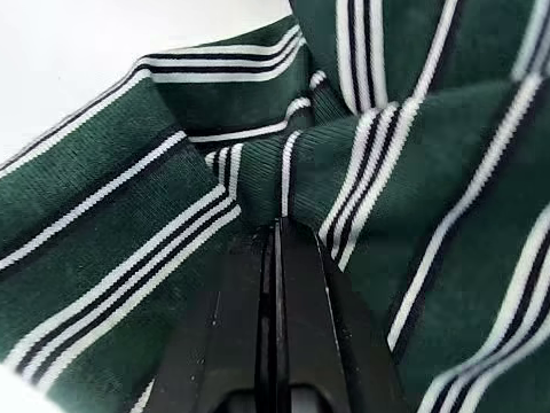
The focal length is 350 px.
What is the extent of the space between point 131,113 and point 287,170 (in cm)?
4.2

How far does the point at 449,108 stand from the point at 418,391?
65 mm

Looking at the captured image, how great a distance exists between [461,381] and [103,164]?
100 mm

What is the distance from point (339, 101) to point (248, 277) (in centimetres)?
6.0

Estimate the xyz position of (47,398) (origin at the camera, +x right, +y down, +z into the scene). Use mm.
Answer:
(-53, 45, 77)

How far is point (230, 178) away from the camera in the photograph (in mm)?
96

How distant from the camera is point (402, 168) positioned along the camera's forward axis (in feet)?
0.266

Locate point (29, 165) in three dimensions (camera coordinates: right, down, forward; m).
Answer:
(-0.057, -0.009, 0.077)

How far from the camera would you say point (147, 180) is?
0.287ft

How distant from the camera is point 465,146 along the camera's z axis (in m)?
0.075

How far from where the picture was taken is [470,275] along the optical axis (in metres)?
0.081

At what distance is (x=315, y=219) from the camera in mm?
91

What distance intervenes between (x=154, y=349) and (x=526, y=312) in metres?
0.085

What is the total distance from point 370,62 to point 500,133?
3.6 centimetres

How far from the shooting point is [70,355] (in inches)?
3.03

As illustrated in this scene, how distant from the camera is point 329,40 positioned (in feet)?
0.318

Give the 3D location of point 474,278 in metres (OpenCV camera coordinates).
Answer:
(0.045, 0.016, 0.081)

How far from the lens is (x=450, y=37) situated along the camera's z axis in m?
0.083
